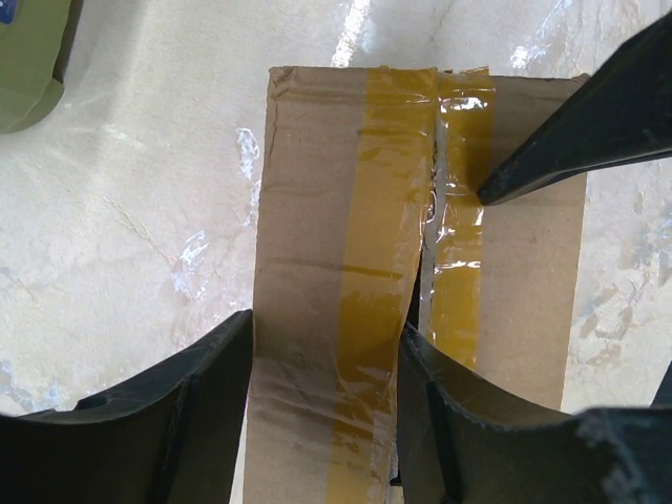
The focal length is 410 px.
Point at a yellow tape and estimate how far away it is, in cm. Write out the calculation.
Pixel: (391, 193)
Edge pixels: (343, 282), (411, 291)
Size in the image = √((411 − 343)² + (291 − 282)²) = 69 px
Physical size ≈ 2.2 cm
Distance = focal length × physical size ÷ size in the image = 410 × 2.2 ÷ 69 = 13.1 cm
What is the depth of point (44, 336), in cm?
28.7
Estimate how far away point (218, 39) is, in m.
0.26
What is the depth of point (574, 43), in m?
0.26
